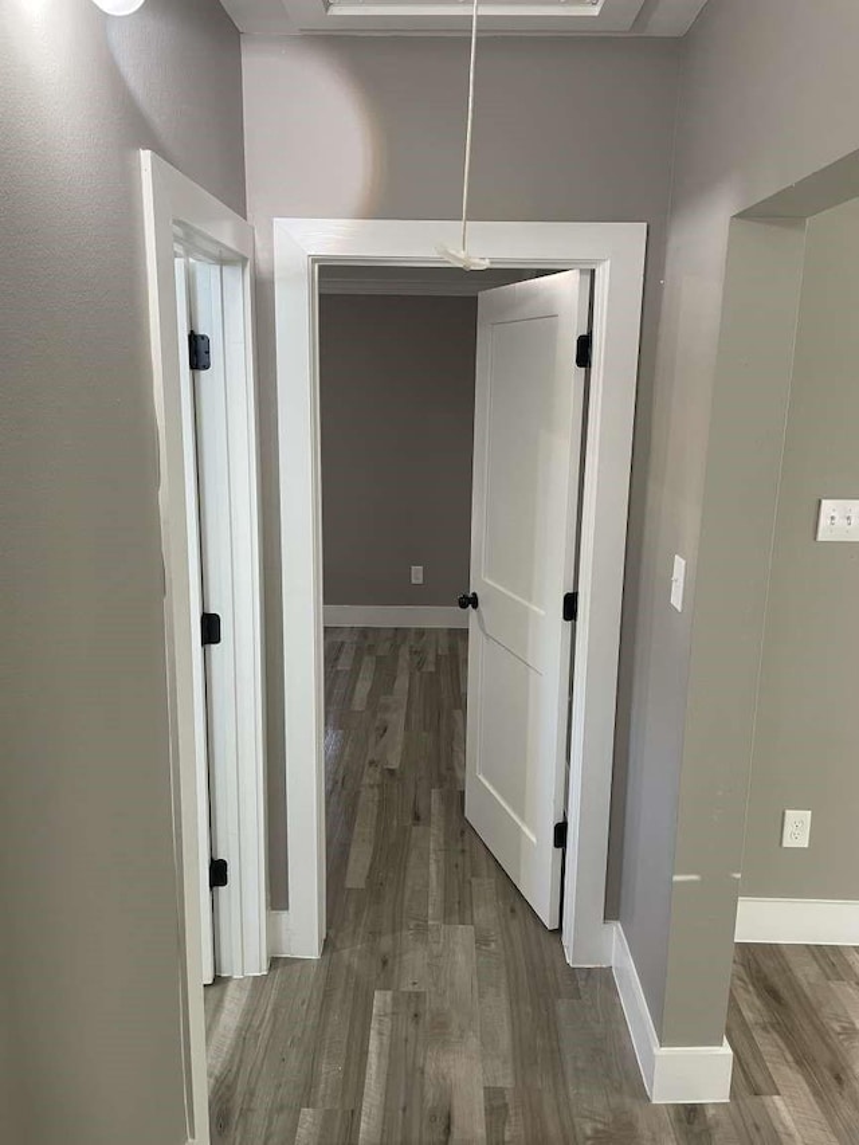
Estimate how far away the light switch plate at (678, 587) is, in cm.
209.8
